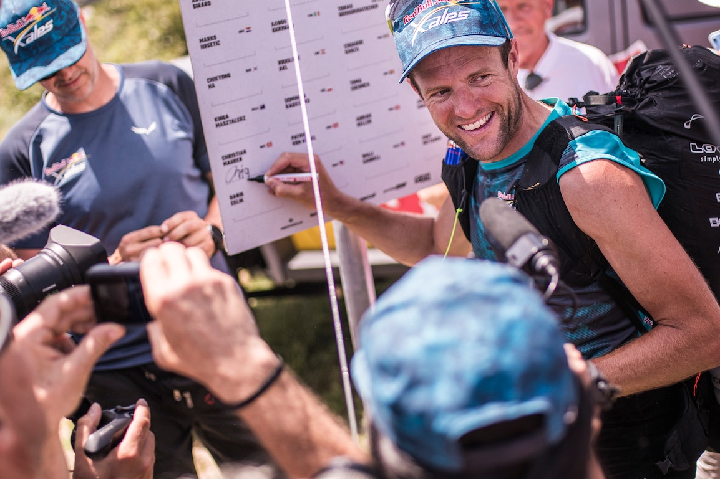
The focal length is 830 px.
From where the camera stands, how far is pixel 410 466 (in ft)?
3.90

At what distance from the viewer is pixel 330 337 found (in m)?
5.77

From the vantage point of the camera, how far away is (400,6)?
2483mm

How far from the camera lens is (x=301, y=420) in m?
1.43

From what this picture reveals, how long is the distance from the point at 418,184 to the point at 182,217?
1084 millimetres

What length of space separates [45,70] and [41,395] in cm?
202

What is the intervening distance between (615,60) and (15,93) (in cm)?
1063

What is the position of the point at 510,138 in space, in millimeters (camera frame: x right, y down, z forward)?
(430, -289, 2380)

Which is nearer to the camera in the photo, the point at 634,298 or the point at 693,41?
the point at 634,298

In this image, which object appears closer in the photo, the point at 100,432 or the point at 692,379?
the point at 100,432

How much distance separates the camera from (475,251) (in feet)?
8.28

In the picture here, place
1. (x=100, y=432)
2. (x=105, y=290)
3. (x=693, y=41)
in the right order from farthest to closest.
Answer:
(x=693, y=41) → (x=100, y=432) → (x=105, y=290)

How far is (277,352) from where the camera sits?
18.7 ft

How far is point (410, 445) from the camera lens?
1.17 metres

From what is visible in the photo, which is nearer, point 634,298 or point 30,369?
point 30,369

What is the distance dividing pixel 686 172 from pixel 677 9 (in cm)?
273

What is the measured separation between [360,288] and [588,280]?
127 centimetres

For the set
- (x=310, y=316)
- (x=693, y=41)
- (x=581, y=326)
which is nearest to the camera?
(x=581, y=326)

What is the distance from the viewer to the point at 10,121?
40.0 ft

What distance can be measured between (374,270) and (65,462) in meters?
4.15

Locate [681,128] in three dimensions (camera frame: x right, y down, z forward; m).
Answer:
(0.91, -0.32, 2.36)

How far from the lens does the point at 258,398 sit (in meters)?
1.42

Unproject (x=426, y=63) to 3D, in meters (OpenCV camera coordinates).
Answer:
(0.20, -0.52, 2.44)
